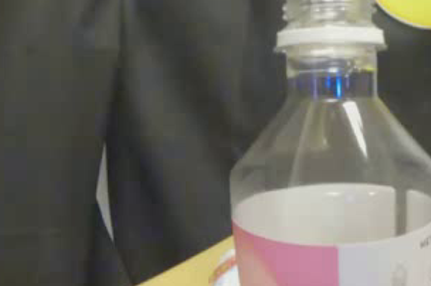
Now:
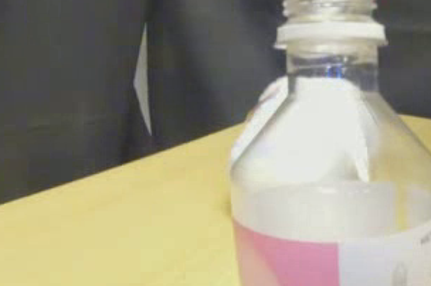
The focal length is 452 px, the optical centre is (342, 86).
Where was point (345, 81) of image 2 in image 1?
moved
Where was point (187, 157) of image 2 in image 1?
out of view
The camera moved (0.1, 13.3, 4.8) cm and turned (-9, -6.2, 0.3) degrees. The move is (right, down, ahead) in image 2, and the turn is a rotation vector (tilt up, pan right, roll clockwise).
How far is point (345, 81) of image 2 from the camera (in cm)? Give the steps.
In image 1: it moved, so can't triangulate
Depth: about 11.4 cm
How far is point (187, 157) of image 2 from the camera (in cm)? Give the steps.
In image 1: out of view, so can't triangulate
Depth: about 53.5 cm
